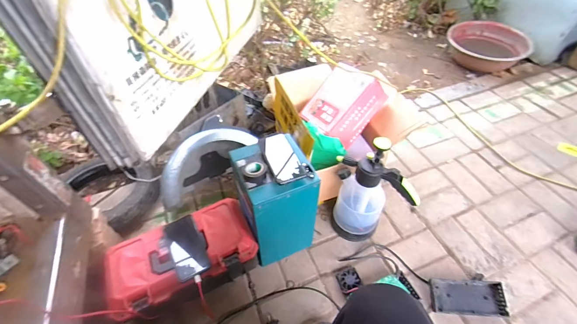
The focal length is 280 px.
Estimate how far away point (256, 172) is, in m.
0.64
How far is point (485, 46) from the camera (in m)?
1.44
